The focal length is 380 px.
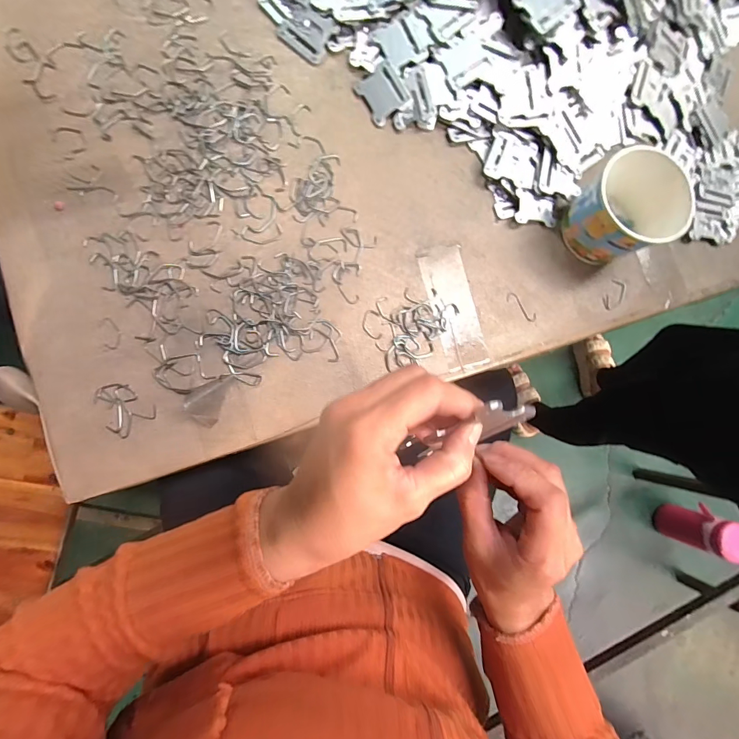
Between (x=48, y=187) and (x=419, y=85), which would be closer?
(x=48, y=187)

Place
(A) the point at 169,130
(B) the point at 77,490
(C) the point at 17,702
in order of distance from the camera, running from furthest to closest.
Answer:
(A) the point at 169,130
(B) the point at 77,490
(C) the point at 17,702

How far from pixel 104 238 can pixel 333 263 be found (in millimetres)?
210

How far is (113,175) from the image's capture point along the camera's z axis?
1.177 ft

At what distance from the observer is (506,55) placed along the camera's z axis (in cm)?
39.1

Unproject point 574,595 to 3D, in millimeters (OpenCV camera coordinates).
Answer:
(659, 724, 1229)

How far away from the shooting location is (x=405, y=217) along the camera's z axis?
0.395 m

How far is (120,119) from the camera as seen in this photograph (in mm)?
365

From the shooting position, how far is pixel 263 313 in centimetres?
36.4

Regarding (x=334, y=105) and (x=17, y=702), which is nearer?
(x=17, y=702)

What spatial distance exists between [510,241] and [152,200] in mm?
361

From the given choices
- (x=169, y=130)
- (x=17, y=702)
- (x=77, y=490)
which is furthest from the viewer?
(x=169, y=130)

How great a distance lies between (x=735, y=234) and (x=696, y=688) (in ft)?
6.110

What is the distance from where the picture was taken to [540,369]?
1247 mm

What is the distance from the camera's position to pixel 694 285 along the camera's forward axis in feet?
1.424

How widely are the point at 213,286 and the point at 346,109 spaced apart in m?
0.231

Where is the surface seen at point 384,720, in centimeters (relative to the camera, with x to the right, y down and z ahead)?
(0.8, 17.7, 19.4)

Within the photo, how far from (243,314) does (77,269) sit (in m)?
0.150

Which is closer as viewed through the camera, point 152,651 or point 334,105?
point 152,651

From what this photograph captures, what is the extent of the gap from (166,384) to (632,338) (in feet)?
4.378

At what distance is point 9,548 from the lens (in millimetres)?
464

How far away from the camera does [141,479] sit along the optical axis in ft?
1.107

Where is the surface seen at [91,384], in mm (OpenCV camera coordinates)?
(-245, 14, 338)
